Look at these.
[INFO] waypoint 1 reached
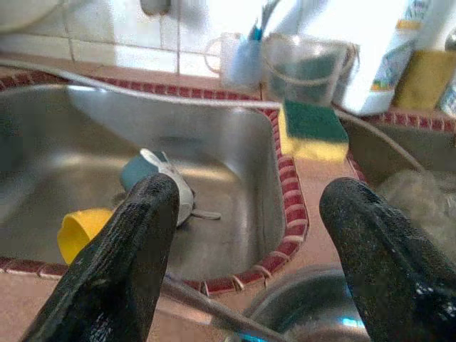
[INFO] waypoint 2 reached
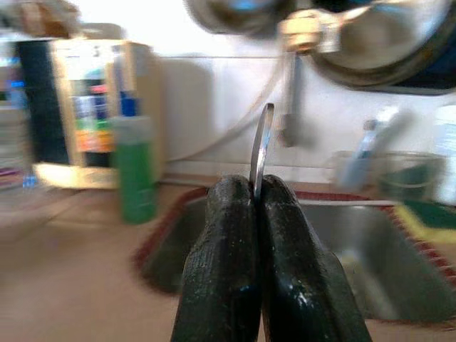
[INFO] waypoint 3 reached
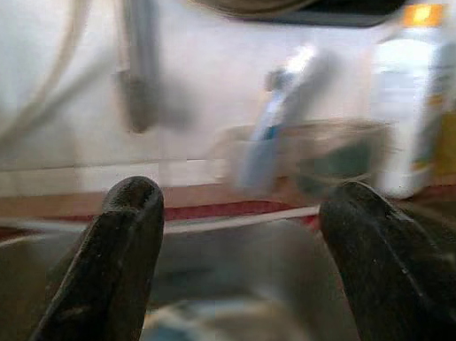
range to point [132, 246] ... 0.072 metres
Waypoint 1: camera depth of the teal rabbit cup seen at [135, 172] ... 0.398 metres
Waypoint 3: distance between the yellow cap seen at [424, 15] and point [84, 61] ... 0.382 metres
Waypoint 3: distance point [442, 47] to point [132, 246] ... 0.420 metres
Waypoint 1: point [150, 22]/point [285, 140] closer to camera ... Point [285, 140]
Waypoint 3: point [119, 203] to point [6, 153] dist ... 0.425 metres
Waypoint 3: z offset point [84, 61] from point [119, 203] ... 0.322 metres
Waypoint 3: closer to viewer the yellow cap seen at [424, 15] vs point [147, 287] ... Point [147, 287]
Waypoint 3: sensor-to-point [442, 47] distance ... 0.381 metres
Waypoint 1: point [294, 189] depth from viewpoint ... 0.269 metres
